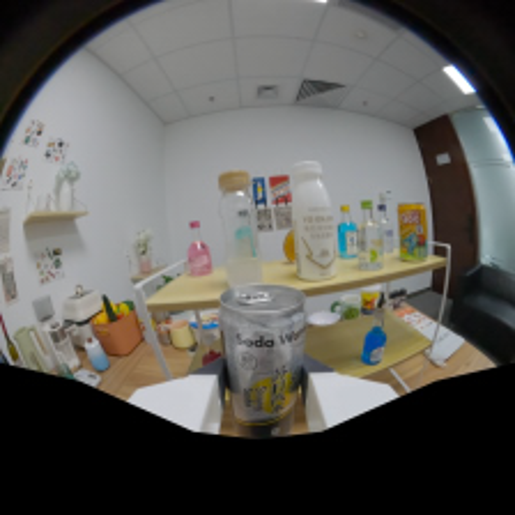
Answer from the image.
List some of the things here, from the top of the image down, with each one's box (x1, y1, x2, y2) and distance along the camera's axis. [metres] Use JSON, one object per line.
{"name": "clear bottle with lid", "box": [292, 161, 338, 280], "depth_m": 0.224}
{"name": "clear bottle with lid", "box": [218, 170, 262, 287], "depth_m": 0.232}
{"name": "clear glass bottle", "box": [359, 200, 384, 271], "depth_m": 0.238}
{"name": "clear glass bottle", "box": [377, 202, 393, 253], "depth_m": 0.331}
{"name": "orange snack canister", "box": [398, 202, 428, 262], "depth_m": 0.232}
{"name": "clear glass bottle", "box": [338, 205, 359, 260], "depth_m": 0.331}
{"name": "pink glass bottle", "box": [189, 221, 212, 276], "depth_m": 0.337}
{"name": "blue plastic bottle", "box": [361, 294, 386, 366], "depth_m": 0.261}
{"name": "orange basket", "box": [92, 310, 143, 356], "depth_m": 0.564}
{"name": "white bowl", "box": [308, 310, 340, 326], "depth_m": 0.714}

